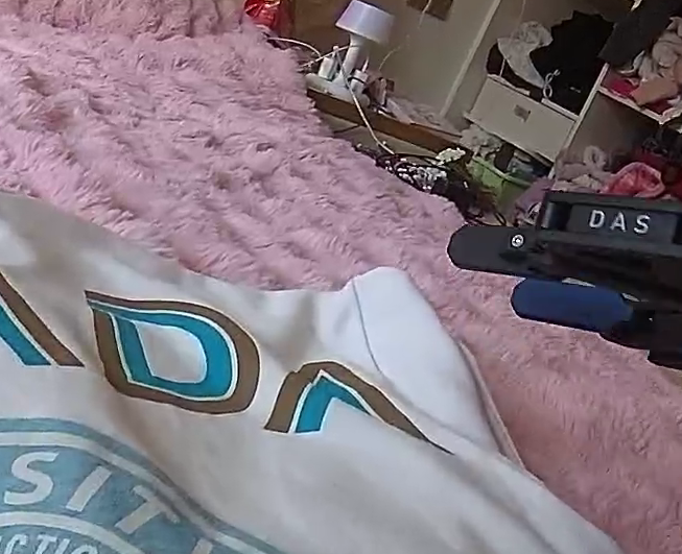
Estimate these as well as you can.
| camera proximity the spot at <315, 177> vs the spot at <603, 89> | spot at <315, 177> |
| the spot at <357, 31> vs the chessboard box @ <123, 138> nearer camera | Not in view |
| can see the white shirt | Yes |
